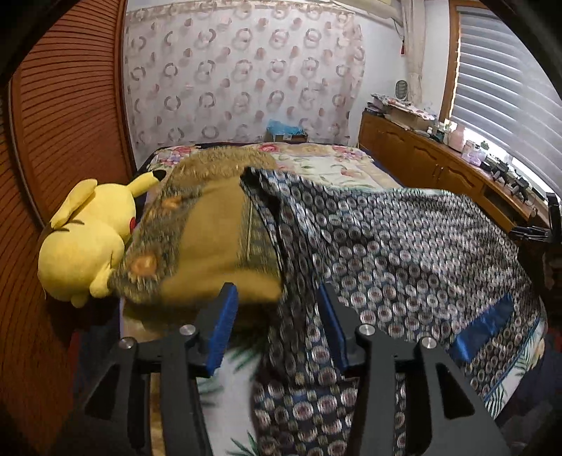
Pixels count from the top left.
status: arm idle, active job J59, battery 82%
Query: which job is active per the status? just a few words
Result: job J59
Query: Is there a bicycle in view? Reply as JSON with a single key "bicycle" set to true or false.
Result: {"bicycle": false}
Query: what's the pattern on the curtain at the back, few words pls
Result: rows of rings
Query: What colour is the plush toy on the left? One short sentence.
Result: The plush toy is yellow.
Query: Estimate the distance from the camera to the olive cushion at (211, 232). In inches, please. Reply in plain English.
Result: Depth: 7.3in.
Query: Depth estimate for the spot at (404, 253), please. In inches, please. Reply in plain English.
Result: Around 10.1in.
